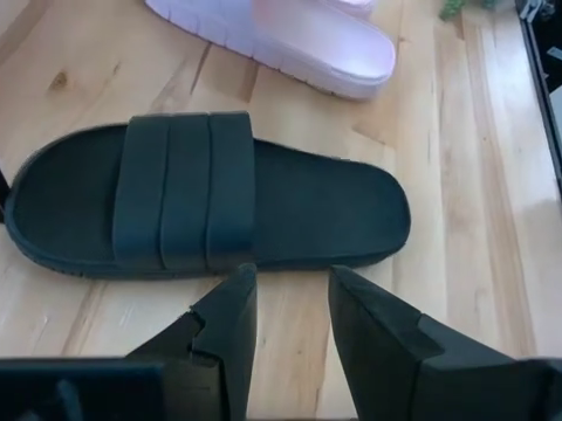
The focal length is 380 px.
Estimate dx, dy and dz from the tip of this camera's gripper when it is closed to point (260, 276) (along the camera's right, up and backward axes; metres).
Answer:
(-0.017, -0.022, -0.133)

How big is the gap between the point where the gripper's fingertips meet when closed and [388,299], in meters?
0.033

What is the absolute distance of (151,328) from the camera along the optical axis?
206mm

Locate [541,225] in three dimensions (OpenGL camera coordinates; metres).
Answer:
(0.241, -0.014, -0.362)

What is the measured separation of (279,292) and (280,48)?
0.644 ft

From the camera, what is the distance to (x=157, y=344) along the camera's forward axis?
0.200 feet

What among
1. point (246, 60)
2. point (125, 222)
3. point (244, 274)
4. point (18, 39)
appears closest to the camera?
point (244, 274)

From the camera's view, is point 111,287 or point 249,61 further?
point 249,61

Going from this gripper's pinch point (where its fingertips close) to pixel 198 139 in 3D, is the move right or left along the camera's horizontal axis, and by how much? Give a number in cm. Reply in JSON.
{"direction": "left", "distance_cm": 4.8}

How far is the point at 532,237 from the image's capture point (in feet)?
1.150

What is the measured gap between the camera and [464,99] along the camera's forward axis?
1.328 feet

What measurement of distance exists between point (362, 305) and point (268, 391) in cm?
16.0

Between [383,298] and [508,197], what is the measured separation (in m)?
0.339

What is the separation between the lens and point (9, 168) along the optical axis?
21.4 cm

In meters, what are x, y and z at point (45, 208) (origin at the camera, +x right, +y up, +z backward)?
(-0.120, 0.001, -0.186)

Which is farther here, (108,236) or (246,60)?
(246,60)

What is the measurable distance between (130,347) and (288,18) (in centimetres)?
28.2

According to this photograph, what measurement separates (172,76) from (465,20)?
15.40 inches

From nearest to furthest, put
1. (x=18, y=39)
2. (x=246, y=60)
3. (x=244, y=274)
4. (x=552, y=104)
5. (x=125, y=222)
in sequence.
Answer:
(x=244, y=274) → (x=125, y=222) → (x=18, y=39) → (x=246, y=60) → (x=552, y=104)

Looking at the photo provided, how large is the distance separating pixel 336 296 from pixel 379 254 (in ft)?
0.524

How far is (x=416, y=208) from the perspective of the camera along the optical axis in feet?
1.032

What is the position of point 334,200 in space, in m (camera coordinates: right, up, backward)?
(0.035, 0.007, -0.253)

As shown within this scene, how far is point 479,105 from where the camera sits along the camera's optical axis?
41.0 centimetres

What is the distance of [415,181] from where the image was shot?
32.7 cm

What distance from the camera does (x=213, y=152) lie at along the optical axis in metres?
0.196

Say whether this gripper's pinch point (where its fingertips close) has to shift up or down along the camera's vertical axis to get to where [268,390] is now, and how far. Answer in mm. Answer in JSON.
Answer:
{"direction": "down", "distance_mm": 83}
